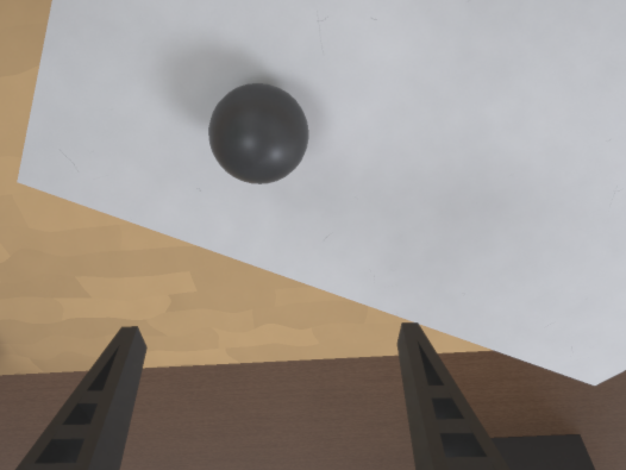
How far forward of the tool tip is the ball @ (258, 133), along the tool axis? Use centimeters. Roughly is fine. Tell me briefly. About 8 cm, forward only.
